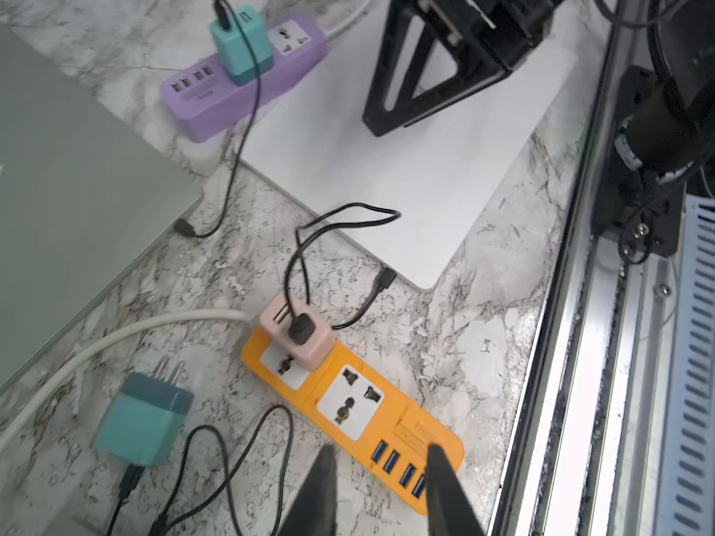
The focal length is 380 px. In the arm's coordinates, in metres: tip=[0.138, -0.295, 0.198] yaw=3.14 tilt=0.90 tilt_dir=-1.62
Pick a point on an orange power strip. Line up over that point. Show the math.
Orange power strip: at (345, 402)
Where the gripper would land: (357, 445)
Offset right in the picture: about -0.008 m
Offset up in the picture: about 0.023 m
Picture right, in the arm's axes = (cos(yaw), sin(yaw)) = (cos(3.14), sin(3.14)) = (-1.000, 0.002)
Picture up, in the arm's axes = (-sin(yaw), cos(yaw)) = (-0.002, -1.000)
Move = offset right * picture right + offset up * picture up = -0.008 * (-1.000, 0.002) + 0.023 * (-0.002, -1.000) = (0.008, -0.023) m
Goal = tip + move = (0.138, -0.295) + (0.008, -0.023) = (0.146, -0.318) m
Distance to move = sqrt(0.008^2 + (-0.023)^2) = 0.024 m
Already lined up (within 0.02 m)? 0.024 >= 0.02, so no
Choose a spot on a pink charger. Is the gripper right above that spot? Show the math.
Pink charger: at (316, 349)
Where the gripper would land: (357, 445)
Offset right in the picture: about -0.025 m
Offset up in the picture: about 0.048 m
Picture right, in the arm's axes = (cos(yaw), sin(yaw)) = (cos(3.14), sin(3.14)) = (-1.000, 0.002)
Picture up, in the arm's axes = (-sin(yaw), cos(yaw)) = (-0.002, -1.000)
Move = offset right * picture right + offset up * picture up = -0.025 * (-1.000, 0.002) + 0.048 * (-0.002, -1.000) = (0.025, -0.048) m
Goal = tip + move = (0.138, -0.295) + (0.025, -0.048) = (0.163, -0.343) m
Distance to move = sqrt(0.025^2 + (-0.048)^2) = 0.054 m
Lined up (within 0.02 m)? 0.054 >= 0.02, so no
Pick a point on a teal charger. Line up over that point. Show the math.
Teal charger: at (241, 46)
Where the gripper would land: (357, 445)
Offset right in the picture: about -0.100 m
Offset up in the picture: about 0.281 m
Picture right, in the arm's axes = (cos(yaw), sin(yaw)) = (cos(3.14), sin(3.14)) = (-1.000, 0.002)
Picture up, in the arm's axes = (-sin(yaw), cos(yaw)) = (-0.002, -1.000)
Move = offset right * picture right + offset up * picture up = -0.100 * (-1.000, 0.002) + 0.281 * (-0.002, -1.000) = (0.099, -0.281) m
Goal = tip + move = (0.138, -0.295) + (0.099, -0.281) = (0.237, -0.576) m
Distance to move = sqrt(0.099^2 + (-0.281)^2) = 0.298 m
Already lined up (within 0.02 m)? 0.298 >= 0.02, so no
